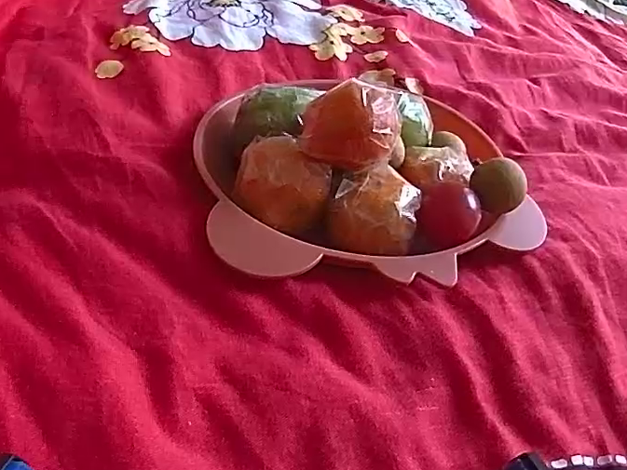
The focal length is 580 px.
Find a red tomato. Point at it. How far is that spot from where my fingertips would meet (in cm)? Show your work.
Where the fingertips would meet: pixel (263, 457), depth ≈ 13.1 cm
Red tomato: pixel (449, 217), depth ≈ 23.1 cm
Ahead = object depth - fingertip depth = 23.1 - 13.1 = 10.0 cm
Right of the fingertips ≈ 7.8 cm
Down from the fingertips ≈ -7.3 cm
Straight-line distance = √(ahead² + right² + down²) = √(10.0² + 7.8² + (-7.3)²) = 14.6 cm
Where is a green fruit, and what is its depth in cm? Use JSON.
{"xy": [500, 183], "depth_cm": 23.4}
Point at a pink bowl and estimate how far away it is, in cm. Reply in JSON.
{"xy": [252, 247], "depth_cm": 21.9}
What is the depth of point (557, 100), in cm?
35.7
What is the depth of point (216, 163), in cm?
25.1
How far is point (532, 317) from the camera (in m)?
0.23
